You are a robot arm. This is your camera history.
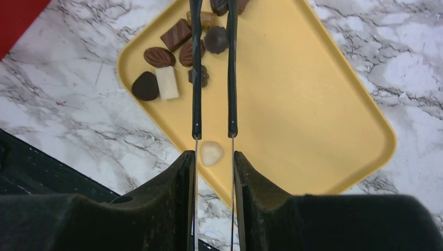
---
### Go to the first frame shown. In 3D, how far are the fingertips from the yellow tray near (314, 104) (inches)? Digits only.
7.0

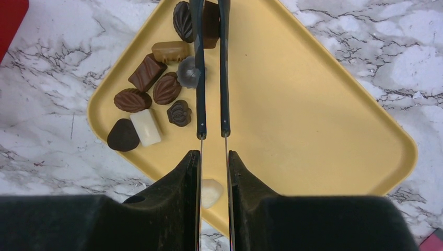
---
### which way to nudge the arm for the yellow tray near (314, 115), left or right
right

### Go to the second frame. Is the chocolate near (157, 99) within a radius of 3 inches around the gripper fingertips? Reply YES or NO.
NO

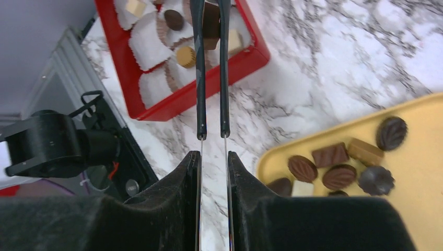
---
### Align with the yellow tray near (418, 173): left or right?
right

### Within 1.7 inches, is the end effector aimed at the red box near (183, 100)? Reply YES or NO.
NO

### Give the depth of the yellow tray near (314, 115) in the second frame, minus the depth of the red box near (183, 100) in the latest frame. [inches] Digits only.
-2.4

